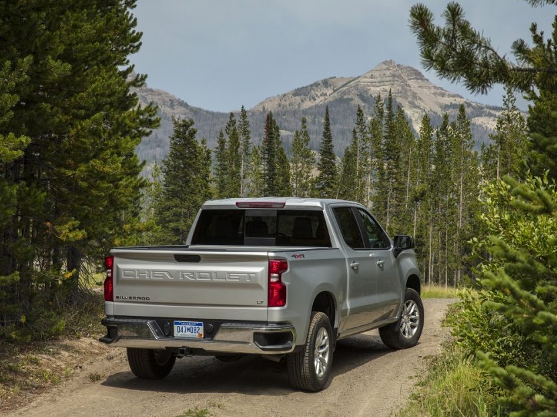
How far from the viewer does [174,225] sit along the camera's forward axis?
2422 inches

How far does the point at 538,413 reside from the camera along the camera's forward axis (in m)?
3.11

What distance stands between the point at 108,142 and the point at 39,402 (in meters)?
6.09

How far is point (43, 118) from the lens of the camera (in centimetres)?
946

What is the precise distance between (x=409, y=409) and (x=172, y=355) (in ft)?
11.6

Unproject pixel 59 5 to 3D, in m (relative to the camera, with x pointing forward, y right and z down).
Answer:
(9.37, -3.25, -3.01)

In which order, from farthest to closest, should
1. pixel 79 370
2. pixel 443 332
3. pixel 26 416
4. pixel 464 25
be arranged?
pixel 443 332, pixel 79 370, pixel 26 416, pixel 464 25

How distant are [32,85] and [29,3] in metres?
1.12

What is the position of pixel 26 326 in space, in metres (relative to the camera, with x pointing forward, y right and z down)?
(10.46, -4.18, 1.96)

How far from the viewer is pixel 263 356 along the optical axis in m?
7.04

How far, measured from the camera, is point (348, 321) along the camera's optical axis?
8136mm

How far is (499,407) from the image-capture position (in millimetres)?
5474

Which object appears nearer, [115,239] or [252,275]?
[252,275]

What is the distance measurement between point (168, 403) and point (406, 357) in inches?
157

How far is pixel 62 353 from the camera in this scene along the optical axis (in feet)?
32.7

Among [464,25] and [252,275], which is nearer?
[464,25]

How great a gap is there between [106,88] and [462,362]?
8.31 m

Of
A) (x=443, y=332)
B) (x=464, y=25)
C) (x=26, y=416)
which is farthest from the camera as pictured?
(x=443, y=332)

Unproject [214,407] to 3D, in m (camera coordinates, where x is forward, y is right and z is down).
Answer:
(6.63, -0.68, 2.09)

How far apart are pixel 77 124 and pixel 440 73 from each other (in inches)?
297

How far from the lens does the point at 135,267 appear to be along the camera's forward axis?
7.20 meters

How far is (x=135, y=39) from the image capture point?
15421 mm

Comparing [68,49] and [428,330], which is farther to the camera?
[428,330]
